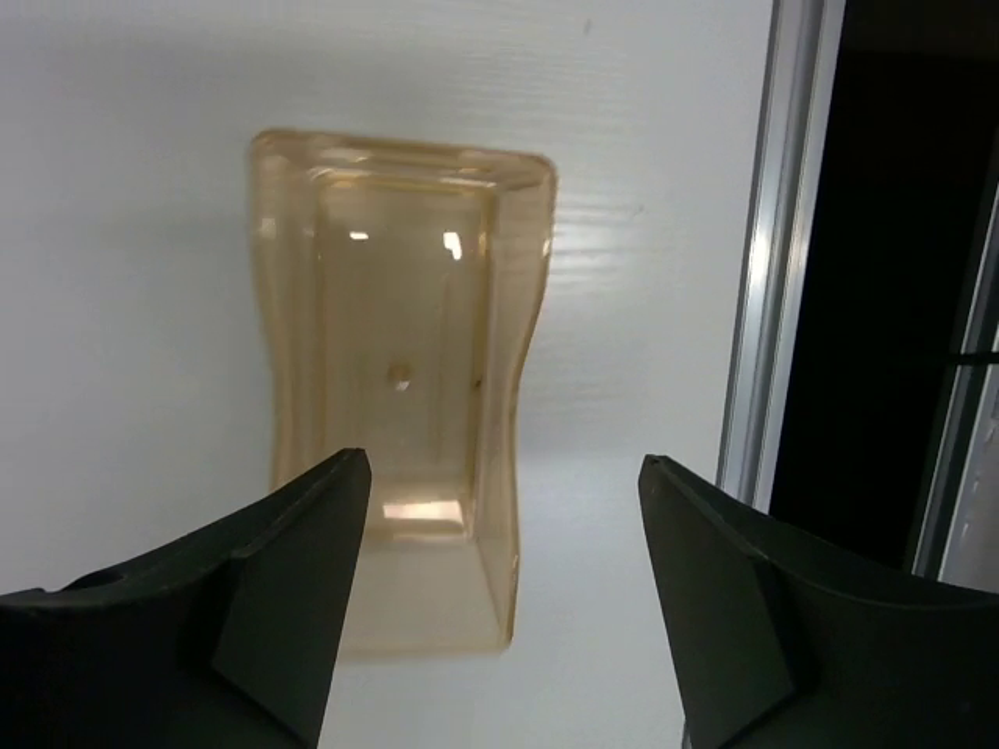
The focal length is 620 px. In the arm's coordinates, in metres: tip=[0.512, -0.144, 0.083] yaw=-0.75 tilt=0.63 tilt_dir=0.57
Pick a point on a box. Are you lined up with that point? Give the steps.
Box: at (398, 390)
Going straight down, the gripper lands at: (458, 378)
Error right in the picture ~ -0.023 m
Error up in the picture ~ -0.004 m
Picture right, in the arm's axes = (cos(yaw), sin(yaw)) = (cos(-0.75), sin(-0.75)) = (0.732, -0.682)
Picture up, in the arm's axes = (-sin(yaw), cos(yaw)) = (0.682, 0.732)
Move = error right * picture right + error up * picture up = -0.023 * (0.732, -0.682) + (-0.004) * (0.682, 0.732) = (-0.020, 0.013) m
Goal = tip + move = (0.512, -0.144) + (-0.020, 0.013) = (0.492, -0.131) m
Length of the move = sqrt((-0.020)**2 + 0.013**2) = 0.024 m
Lined up (within 0.02 m)? 0.024 >= 0.02, so no
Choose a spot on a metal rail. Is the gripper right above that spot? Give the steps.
Metal rail: at (773, 266)
Going straight down, the gripper lands at: (458, 378)
Error right in the picture ~ 0.130 m
Error up in the picture ~ 0.041 m
Picture right, in the arm's axes = (cos(yaw), sin(yaw)) = (cos(-0.75), sin(-0.75)) = (0.732, -0.682)
Picture up, in the arm's axes = (-sin(yaw), cos(yaw)) = (0.682, 0.732)
Move = error right * picture right + error up * picture up = 0.130 * (0.732, -0.682) + 0.041 * (0.682, 0.732) = (0.123, -0.059) m
Goal = tip + move = (0.512, -0.144) + (0.123, -0.059) = (0.635, -0.203) m
Length of the move = sqrt(0.123**2 + (-0.059)**2) = 0.136 m
Lined up (within 0.02 m)? 0.136 >= 0.02, so no
